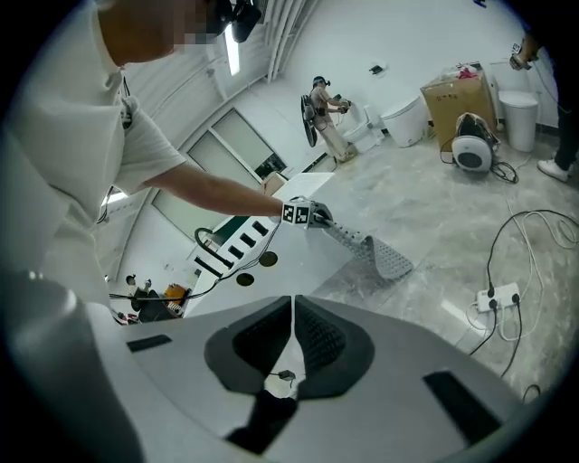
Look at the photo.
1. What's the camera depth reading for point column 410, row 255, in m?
0.64 meters.
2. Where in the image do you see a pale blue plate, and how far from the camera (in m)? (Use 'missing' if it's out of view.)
missing
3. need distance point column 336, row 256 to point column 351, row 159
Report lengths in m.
Roughly 2.10 meters.
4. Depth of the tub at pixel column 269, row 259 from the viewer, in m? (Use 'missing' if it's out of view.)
I'd say 0.76 meters.
